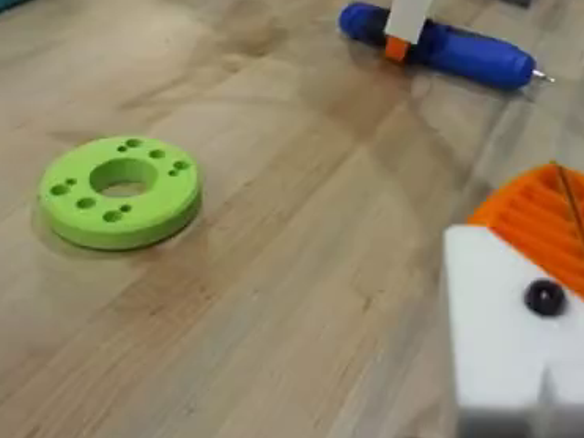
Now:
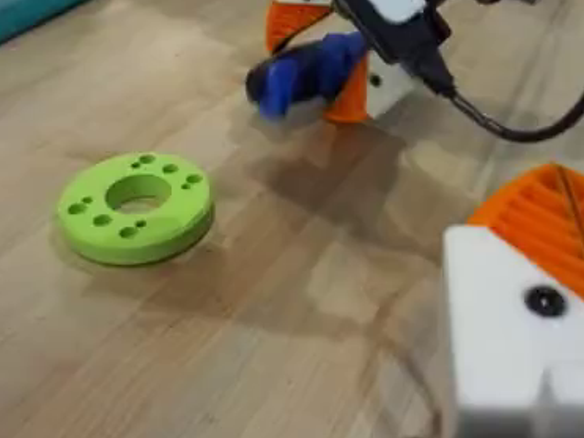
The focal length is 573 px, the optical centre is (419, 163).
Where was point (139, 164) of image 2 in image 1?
[125, 148]
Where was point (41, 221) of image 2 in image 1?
[21, 201]
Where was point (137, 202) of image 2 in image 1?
[123, 186]
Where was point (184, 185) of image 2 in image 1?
[172, 170]
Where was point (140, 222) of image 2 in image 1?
[125, 207]
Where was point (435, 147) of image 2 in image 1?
[426, 144]
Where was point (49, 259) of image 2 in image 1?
[28, 240]
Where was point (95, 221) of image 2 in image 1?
[78, 203]
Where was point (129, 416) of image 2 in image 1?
[107, 404]
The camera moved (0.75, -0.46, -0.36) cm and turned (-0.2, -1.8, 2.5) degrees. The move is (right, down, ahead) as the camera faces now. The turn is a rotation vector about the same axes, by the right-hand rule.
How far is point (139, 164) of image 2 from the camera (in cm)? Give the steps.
Match in image 1: (125, 148)
Lens distortion: small
With the camera's turn undone = (125, 148) rotated by (0.2, 1.8, -2.5) degrees = (147, 158)
Parallax in x = 147 - 139 = 8 px, too small to triangulate
Depth by eye: about 38.2 cm
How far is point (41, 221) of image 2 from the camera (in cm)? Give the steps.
Match in image 1: (21, 201)
Lens distortion: small
With the camera's turn undone = (21, 201) rotated by (0.2, 1.8, -2.5) degrees = (49, 215)
Parallax in x = 49 - 41 = 8 px, too small to triangulate
Depth by eye: about 35.8 cm
